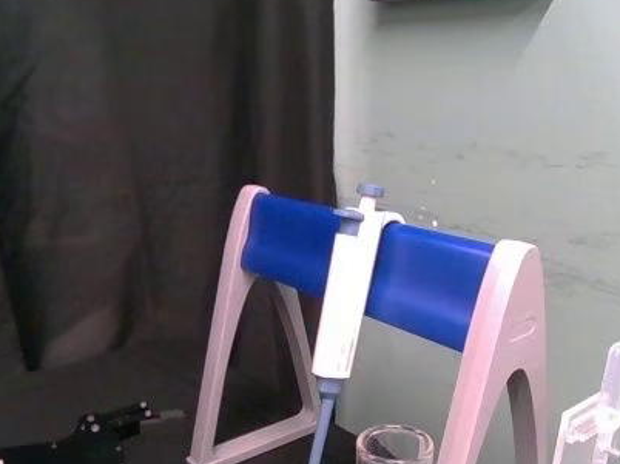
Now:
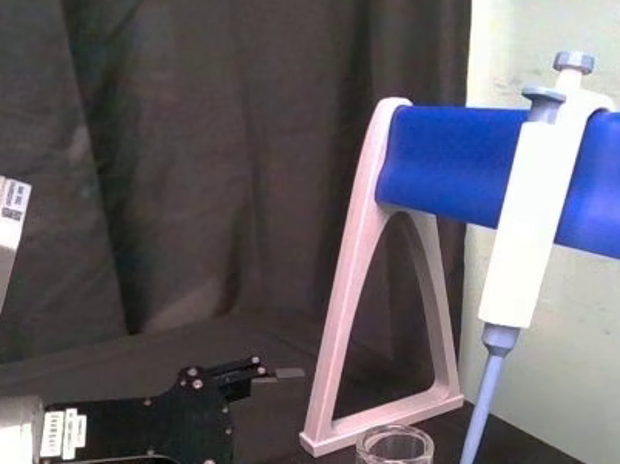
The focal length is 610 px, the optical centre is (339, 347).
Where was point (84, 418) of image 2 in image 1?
[1, 462]
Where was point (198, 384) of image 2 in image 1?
[95, 428]
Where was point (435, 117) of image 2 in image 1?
[283, 208]
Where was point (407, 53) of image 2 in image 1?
[279, 115]
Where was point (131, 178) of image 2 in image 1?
[26, 229]
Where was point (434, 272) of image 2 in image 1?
[295, 319]
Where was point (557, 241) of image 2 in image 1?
[367, 314]
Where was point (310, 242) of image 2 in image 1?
[197, 281]
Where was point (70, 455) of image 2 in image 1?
out of view
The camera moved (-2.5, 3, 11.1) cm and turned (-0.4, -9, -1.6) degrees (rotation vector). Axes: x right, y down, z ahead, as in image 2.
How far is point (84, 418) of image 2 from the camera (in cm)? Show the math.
Match in image 1: (1, 462)
Lens distortion: small
Without the rotation = (1, 462) rotated by (0.4, 9, 1.6) degrees = (115, 442)
Disparity in x = 115 - 84 = 31 px
Pixels from centre = 115 - 339 = -224 px
Depth = (focal length * move right - pixels from centre * move ahead) / disparity = (610 * (-2.5) - (-224) * 11.1) / 31 = (-1525 - (-2486.4)) / 31 = 961.4 / 31 = 31.0 cm
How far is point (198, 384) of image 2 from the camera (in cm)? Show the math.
Match in image 1: (95, 428)
Lens distortion: small
Without the rotation = (95, 428) rotated by (0.4, 9, 1.6) degrees = (199, 415)
Disparity in y = 415 - 384 = 31 px
Pixels from centre = 415 - 347 = 68 px
Depth = (focal length * move down - pixels from centre * move ahead) / disparity = (610 * 3 - 68 * 11.1) / 31 = (1830 - 754.8) / 31 = 1075.2 / 31 = 34.7 cm
